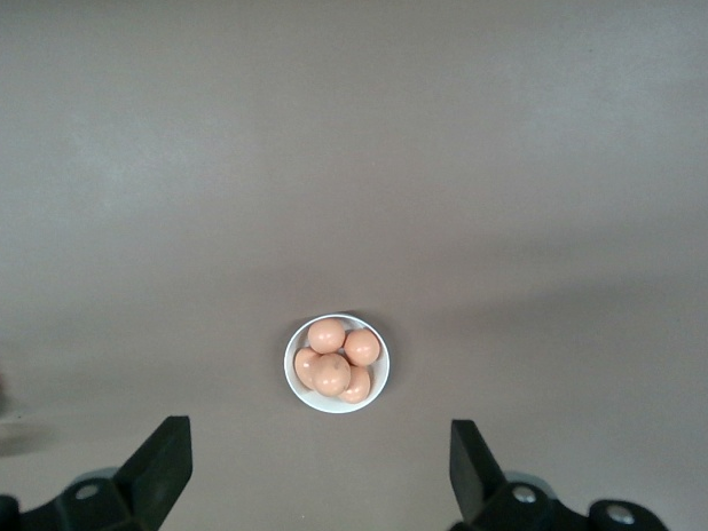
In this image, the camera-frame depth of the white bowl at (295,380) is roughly 51.2 centimeters.
